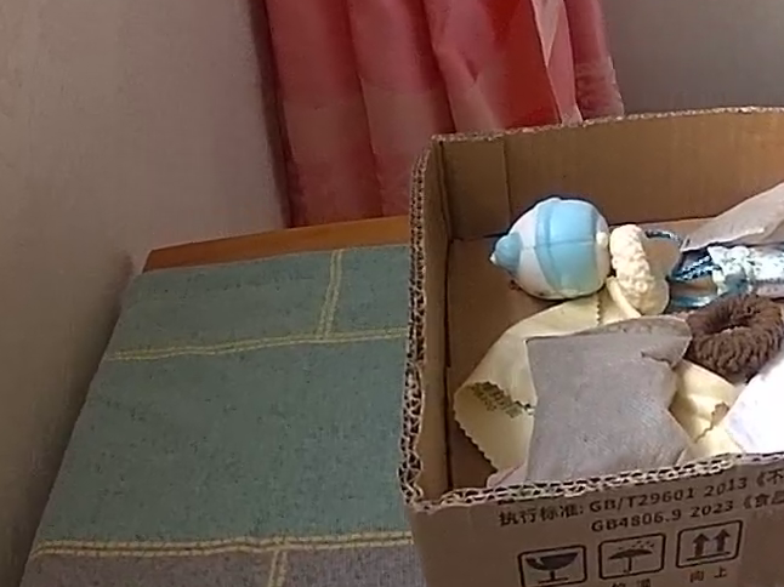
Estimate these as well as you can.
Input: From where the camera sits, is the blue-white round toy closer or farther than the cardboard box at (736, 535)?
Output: farther
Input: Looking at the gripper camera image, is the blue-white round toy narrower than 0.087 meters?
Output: Yes
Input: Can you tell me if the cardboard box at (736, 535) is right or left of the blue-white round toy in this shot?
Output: right
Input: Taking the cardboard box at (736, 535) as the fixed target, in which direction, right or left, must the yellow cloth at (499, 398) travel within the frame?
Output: right
